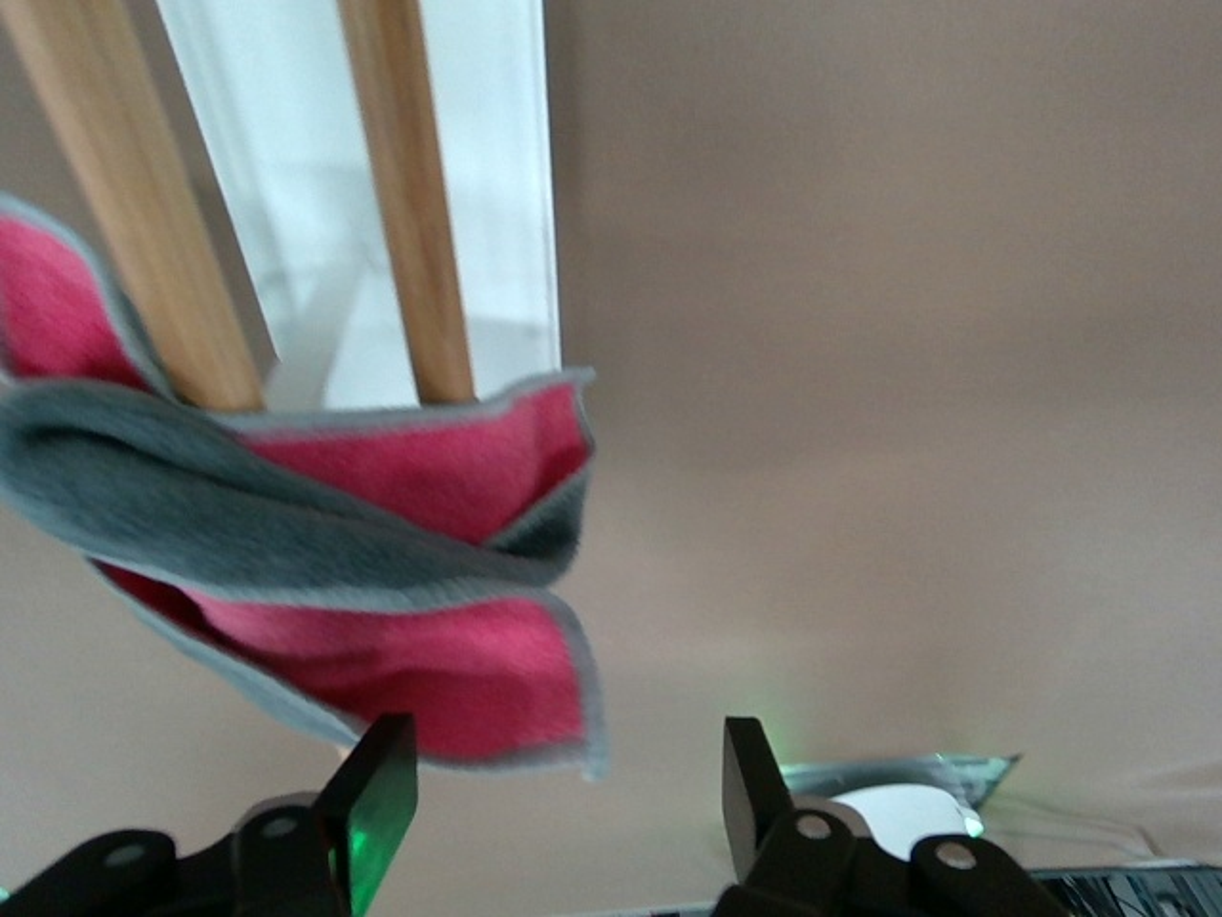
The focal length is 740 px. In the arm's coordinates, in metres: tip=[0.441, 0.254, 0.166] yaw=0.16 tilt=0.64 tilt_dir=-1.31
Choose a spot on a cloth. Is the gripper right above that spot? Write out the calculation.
Cloth: at (354, 564)
Where the gripper would land: (567, 676)
Offset right in the picture ≈ -0.041 m
Offset up in the picture ≈ 0.040 m
Picture right, in the arm's axes = (cos(yaw), sin(yaw)) = (cos(0.16), sin(0.16)) = (0.987, 0.159)
Picture up, in the arm's axes = (-sin(yaw), cos(yaw)) = (-0.159, 0.987)
Move = offset right · picture right + offset up · picture up = -0.041 · (0.987, 0.159) + 0.040 · (-0.159, 0.987) = (-0.047, 0.033) m
New position = tip + move = (0.441, 0.254) + (-0.047, 0.033) = (0.394, 0.287) m
Length of the move = √((-0.047)² + 0.033²) = 0.057 m
Lined up (within 0.02 m)? 0.057 ≥ 0.02, so no
